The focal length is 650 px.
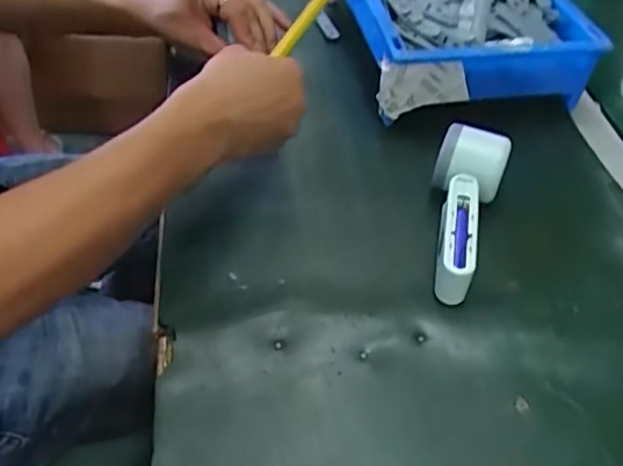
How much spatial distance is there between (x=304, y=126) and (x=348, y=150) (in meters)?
0.04

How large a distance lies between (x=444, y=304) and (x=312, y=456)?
155 mm

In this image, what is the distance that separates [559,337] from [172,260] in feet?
0.96

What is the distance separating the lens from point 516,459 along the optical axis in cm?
41.1

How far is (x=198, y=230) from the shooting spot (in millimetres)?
520

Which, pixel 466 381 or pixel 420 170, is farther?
pixel 420 170

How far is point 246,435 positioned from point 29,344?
32.2 centimetres

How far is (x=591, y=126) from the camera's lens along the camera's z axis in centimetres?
66.3

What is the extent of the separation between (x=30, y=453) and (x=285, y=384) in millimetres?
355

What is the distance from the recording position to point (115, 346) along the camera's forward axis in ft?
2.18

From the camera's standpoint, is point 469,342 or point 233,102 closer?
point 469,342

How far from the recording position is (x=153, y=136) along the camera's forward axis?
0.43 meters

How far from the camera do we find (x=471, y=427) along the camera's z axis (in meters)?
0.42

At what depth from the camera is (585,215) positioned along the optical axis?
22.43 inches

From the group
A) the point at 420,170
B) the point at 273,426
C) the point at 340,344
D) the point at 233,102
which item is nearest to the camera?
the point at 273,426

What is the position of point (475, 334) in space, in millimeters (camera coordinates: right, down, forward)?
(120, 74, 475)

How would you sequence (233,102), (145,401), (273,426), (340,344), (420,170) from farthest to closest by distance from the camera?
(145,401), (420,170), (233,102), (340,344), (273,426)

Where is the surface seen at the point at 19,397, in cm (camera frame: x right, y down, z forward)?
(-27.5, 15.5, 61.2)

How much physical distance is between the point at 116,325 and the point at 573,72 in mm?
546

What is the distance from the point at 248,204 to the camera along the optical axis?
540mm

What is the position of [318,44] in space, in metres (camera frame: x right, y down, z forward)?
(0.008, -0.217, 0.749)

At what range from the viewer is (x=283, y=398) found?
0.43 metres

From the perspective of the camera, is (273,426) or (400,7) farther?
(400,7)
